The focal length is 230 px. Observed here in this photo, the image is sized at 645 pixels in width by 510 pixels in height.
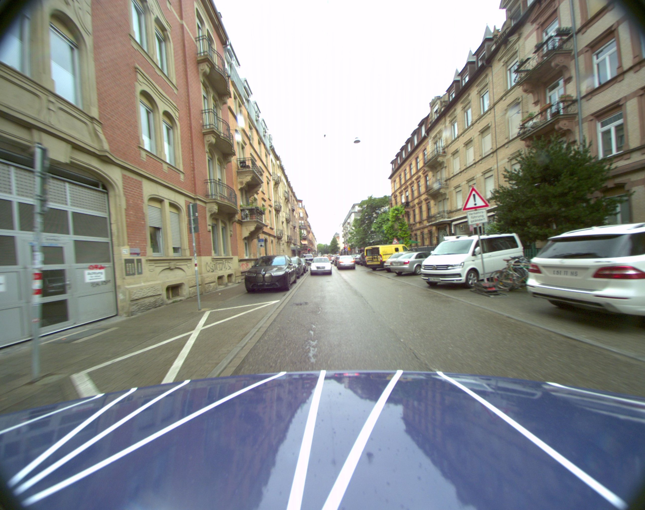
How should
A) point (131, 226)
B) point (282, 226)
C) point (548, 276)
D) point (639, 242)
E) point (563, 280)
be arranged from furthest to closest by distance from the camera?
point (282, 226), point (131, 226), point (548, 276), point (563, 280), point (639, 242)

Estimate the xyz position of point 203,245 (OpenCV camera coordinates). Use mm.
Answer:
(-5655, -558, 10645)

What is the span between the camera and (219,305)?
823cm

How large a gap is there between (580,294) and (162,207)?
38.1ft

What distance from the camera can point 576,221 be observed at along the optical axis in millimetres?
10164

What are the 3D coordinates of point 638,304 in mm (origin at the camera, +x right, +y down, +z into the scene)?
(4721, 706, 3397)

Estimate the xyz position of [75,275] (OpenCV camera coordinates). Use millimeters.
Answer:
(-5962, 420, 5438)

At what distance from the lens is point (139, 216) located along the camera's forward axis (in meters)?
7.18

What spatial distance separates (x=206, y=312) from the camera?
23.8ft

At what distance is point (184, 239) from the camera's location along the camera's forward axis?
30.9 ft

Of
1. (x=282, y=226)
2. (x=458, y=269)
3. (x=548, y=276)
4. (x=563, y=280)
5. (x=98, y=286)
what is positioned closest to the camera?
(x=563, y=280)

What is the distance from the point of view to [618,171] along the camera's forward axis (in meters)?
10.7

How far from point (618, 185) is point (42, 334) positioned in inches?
862

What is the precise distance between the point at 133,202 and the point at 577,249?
36.5ft

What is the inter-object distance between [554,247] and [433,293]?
165 inches

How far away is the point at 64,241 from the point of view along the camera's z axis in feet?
20.9

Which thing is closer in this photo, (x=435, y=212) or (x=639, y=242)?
(x=639, y=242)

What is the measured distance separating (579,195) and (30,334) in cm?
1850

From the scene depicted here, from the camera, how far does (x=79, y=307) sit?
5471 millimetres

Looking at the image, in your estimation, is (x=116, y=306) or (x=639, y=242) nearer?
(x=639, y=242)

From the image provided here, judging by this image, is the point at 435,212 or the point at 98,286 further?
the point at 435,212

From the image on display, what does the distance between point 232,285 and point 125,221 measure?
7332 mm

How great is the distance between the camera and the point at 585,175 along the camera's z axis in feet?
32.7
